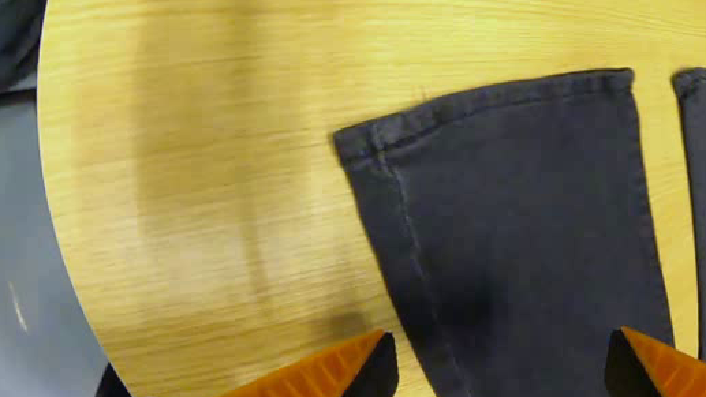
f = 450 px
What depth would a depth sensor at the camera report for point (157, 195), in inches?

5.4

Is point (369, 168) less than 5 inches away from where the picture was taken? Return a boolean.

False

the depth at point (531, 87), in inches?

7.6

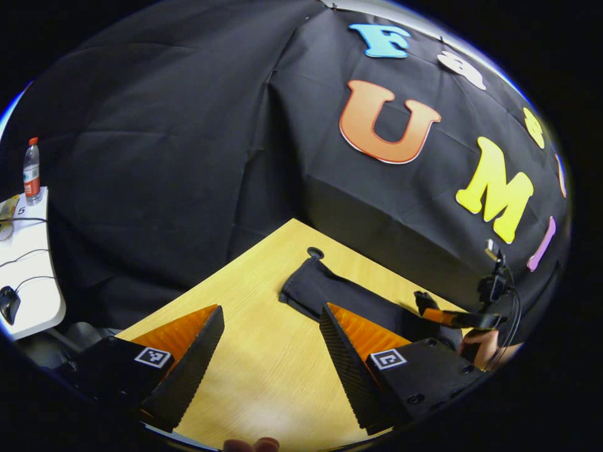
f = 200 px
What depth would a depth sensor at the camera report for point (389, 209), in inches?

23.2

Is point (298, 309) less than 20 inches away from where the picture was taken? Return a boolean.

True

the depth at point (400, 275), in inches?

25.5

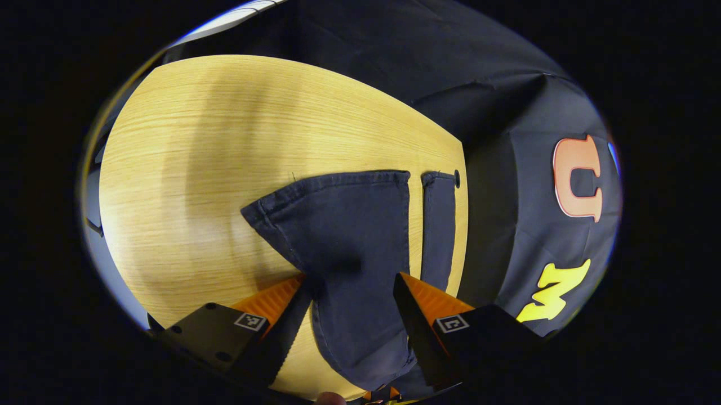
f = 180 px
What depth would a depth sensor at the camera report for point (296, 175), in inches?

5.1

Is point (392, 134) less than 4.3 inches away from where the picture was taken? Return a boolean.

False

the depth at point (268, 169), in inches?

4.4

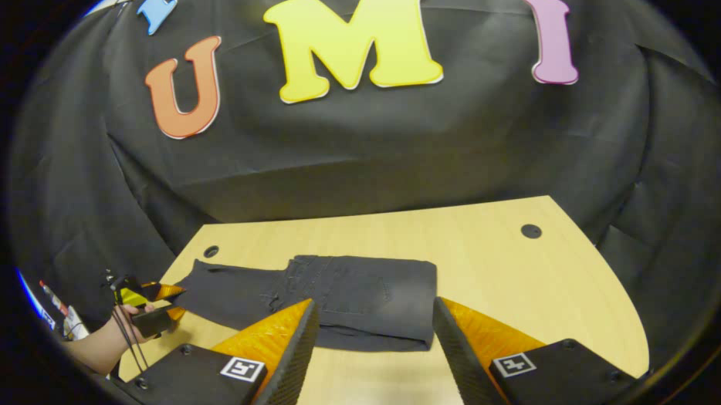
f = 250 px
What depth would a depth sensor at the camera report for point (276, 339), in inches?

3.8

Is point (561, 286) less than 27 inches away from where the picture was taken? Return a boolean.

True

the depth at point (403, 310), in inches?

14.3

